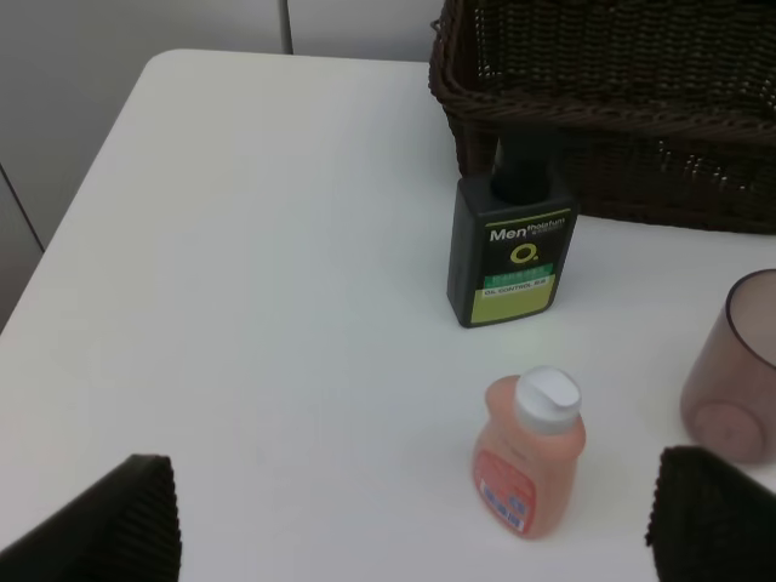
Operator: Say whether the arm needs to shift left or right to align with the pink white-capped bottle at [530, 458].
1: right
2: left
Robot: 1: right
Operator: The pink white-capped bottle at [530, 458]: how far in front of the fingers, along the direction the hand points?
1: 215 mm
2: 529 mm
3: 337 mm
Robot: 1: 215 mm
